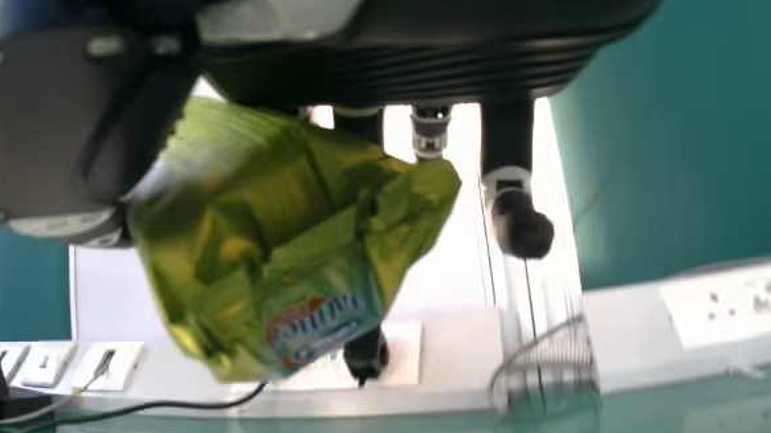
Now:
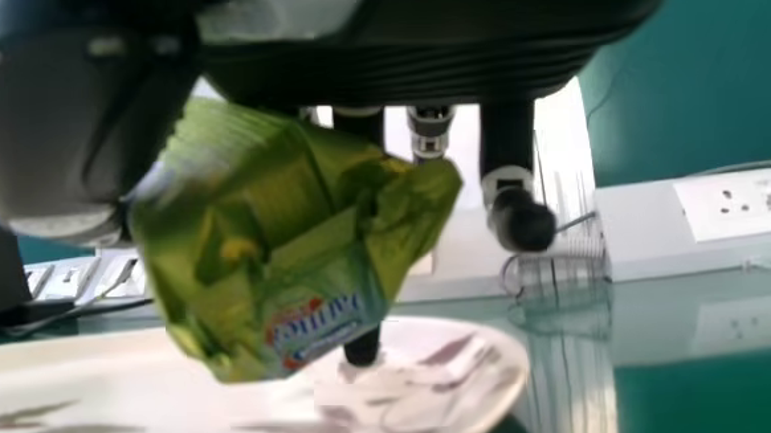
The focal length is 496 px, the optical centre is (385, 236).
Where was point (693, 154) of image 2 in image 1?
[678, 254]
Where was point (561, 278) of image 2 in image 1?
[547, 386]
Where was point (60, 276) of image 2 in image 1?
[36, 360]
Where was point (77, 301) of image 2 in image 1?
[55, 390]
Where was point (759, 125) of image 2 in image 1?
[744, 222]
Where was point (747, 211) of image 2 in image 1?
[734, 315]
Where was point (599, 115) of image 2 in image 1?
[585, 222]
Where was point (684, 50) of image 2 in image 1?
[670, 149]
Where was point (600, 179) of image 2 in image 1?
[586, 283]
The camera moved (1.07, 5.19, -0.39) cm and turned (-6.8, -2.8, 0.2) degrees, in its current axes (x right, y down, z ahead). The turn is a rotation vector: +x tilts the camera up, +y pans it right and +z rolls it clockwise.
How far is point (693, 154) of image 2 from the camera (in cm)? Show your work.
Match in image 1: (678, 254)
Lens distortion: too large to triangulate
Depth by eye: about 48.7 cm
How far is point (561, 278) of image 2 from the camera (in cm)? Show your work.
Match in image 1: (547, 386)
Lens distortion: too large to triangulate
Depth by eye: about 49.7 cm
